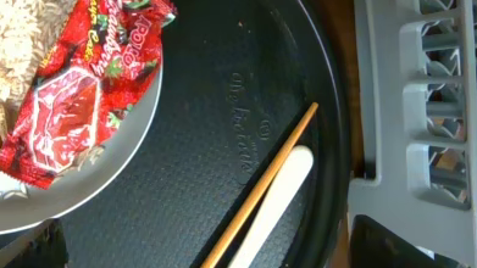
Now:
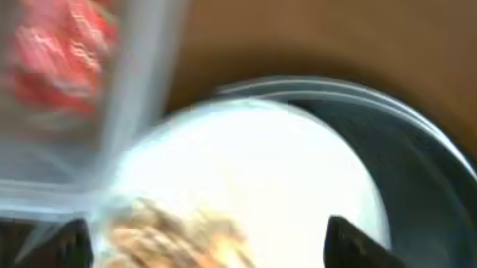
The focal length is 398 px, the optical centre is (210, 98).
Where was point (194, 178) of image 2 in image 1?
out of view
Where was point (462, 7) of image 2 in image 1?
out of view
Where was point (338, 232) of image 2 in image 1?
on the gripper
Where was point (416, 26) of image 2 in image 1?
out of view
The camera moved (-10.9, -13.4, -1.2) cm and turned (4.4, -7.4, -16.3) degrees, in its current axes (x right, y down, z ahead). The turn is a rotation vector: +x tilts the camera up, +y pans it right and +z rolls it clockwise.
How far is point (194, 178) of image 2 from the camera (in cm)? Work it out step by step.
In image 1: out of view, so can't triangulate
Depth by eye ≈ 23.3 cm
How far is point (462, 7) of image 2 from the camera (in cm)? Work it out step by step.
In image 1: out of view, so can't triangulate
Depth by eye ≈ 29.3 cm
